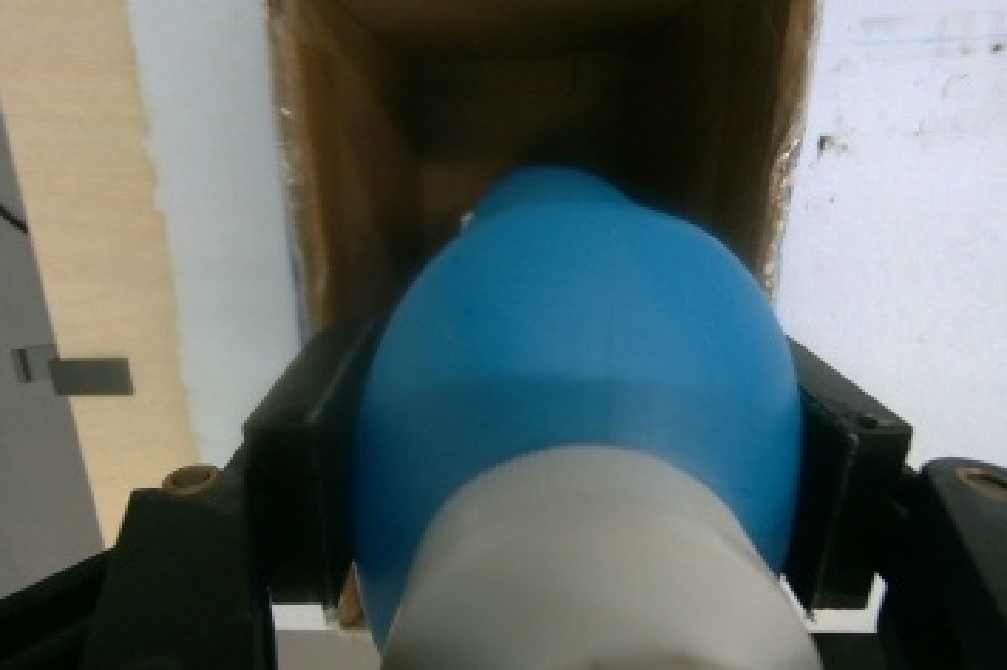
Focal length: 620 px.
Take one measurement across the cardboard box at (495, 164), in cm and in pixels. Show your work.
Physical span ~ 9.9 cm
Edges: (290, 164), (789, 164)
Span in pixels = 789 - 290 = 499 px
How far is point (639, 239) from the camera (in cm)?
7.9
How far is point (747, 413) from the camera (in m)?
0.073
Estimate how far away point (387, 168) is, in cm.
20.3
